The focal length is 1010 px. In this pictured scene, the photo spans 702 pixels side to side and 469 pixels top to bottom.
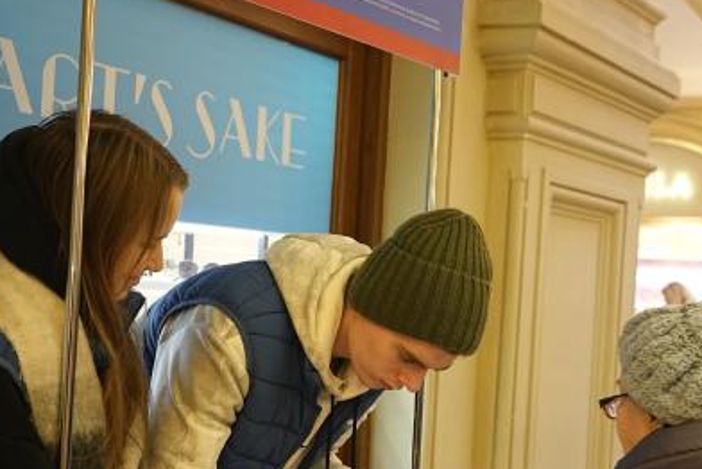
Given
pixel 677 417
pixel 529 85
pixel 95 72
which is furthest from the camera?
pixel 529 85

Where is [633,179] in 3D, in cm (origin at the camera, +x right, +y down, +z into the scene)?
(122, -24, 426)

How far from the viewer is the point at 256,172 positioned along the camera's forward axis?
3186 mm

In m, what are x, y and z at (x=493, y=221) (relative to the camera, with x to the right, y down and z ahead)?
(0.52, -0.05, 3.64)

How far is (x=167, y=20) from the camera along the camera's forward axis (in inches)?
115

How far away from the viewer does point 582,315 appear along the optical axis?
4028 millimetres

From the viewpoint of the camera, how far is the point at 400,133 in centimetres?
352

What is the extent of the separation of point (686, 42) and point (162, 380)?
25.7 ft

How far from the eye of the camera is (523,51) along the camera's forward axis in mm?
3535

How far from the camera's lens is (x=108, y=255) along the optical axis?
1.55m

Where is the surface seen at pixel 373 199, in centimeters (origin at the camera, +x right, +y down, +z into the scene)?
(9, -12, 354)

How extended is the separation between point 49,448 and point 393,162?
2.19 meters

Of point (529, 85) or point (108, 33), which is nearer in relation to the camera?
point (108, 33)

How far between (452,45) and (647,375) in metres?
1.23

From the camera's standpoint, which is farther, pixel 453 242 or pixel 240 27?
pixel 240 27

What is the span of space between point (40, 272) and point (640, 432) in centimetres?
87

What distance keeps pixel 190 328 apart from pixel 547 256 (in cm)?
224

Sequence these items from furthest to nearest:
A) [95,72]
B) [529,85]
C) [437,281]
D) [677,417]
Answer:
[529,85] > [95,72] > [437,281] > [677,417]

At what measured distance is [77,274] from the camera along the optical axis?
57.1 inches

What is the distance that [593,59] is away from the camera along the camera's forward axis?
3.77 meters

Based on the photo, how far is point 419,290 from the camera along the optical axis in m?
1.70

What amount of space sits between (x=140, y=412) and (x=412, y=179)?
1960mm

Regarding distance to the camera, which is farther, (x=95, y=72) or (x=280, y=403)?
(x=95, y=72)
